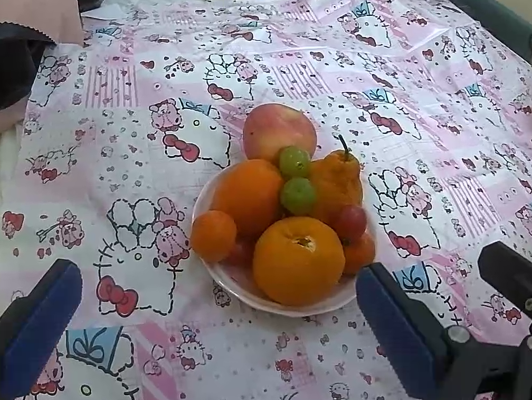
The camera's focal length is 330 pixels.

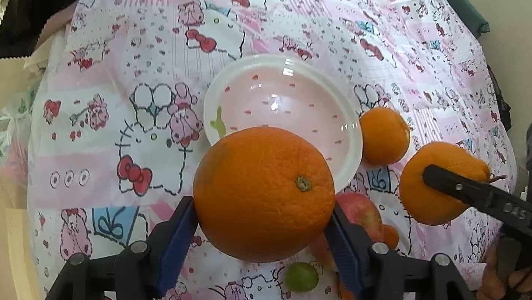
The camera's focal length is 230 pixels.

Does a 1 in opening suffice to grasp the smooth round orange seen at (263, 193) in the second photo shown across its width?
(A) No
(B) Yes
(A)

